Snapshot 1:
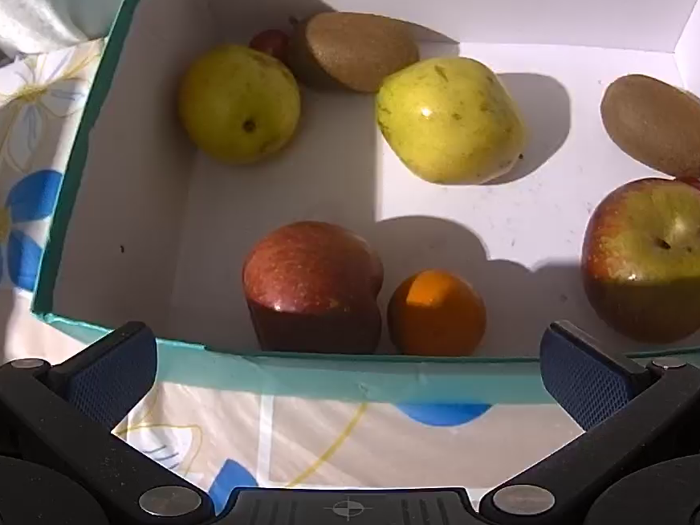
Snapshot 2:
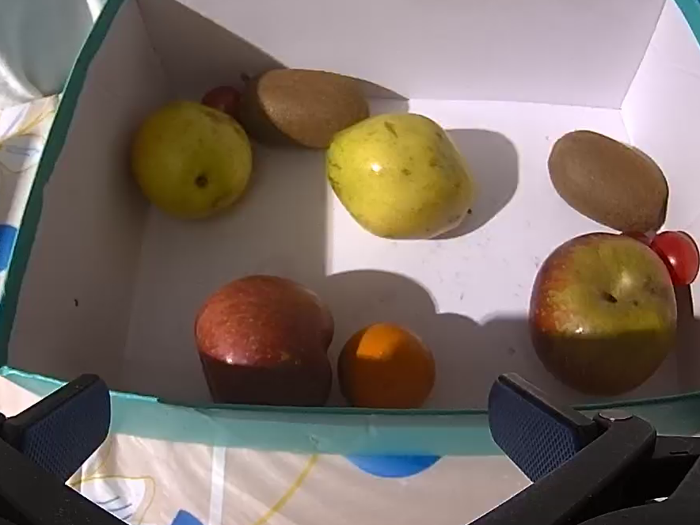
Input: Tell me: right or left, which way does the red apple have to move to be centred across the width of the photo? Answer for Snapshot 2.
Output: left
